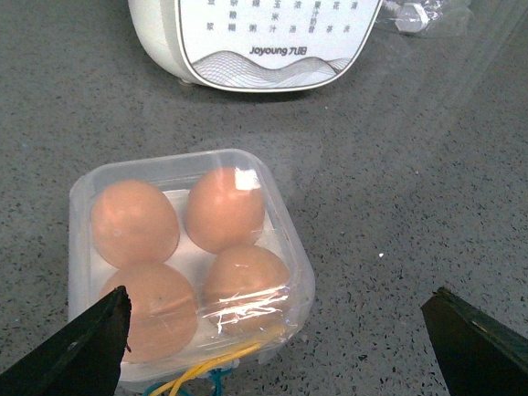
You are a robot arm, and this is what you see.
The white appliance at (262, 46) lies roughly 8.9 inches from the fingertips.
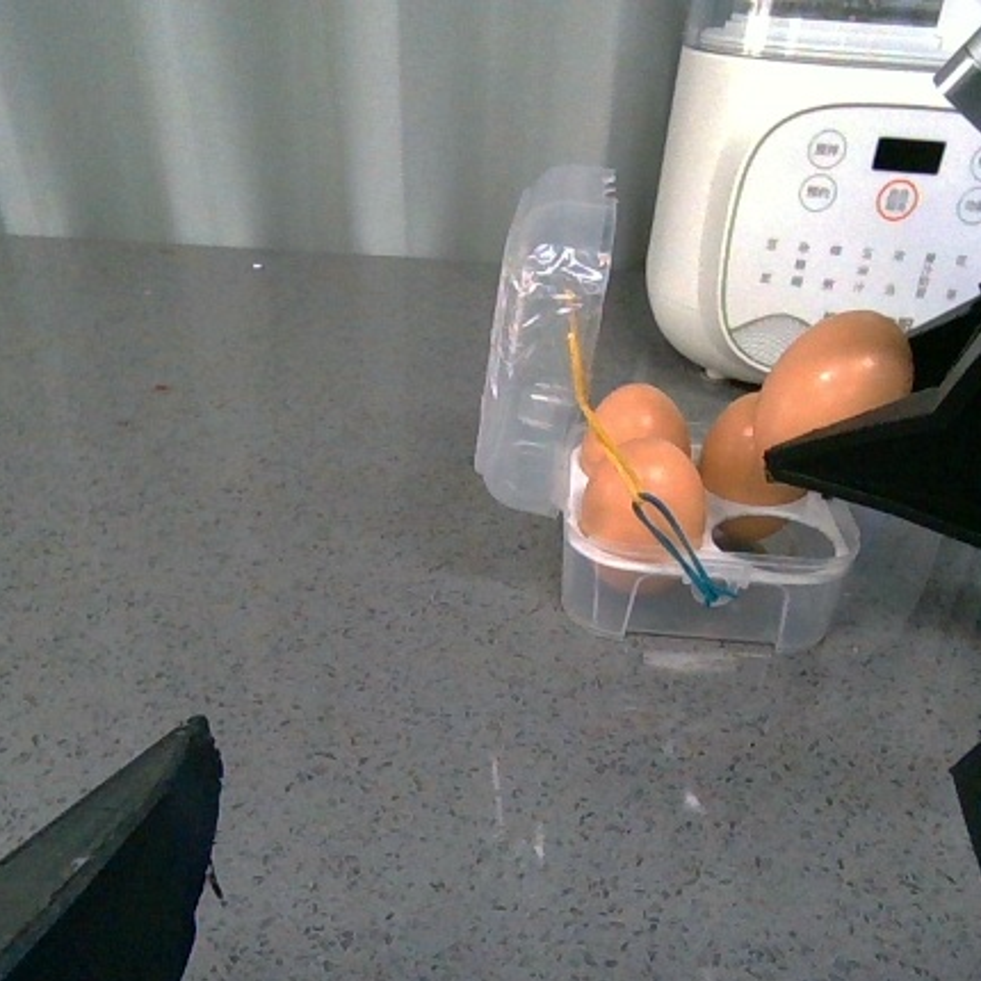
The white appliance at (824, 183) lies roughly 16.1 inches from the fingertips.
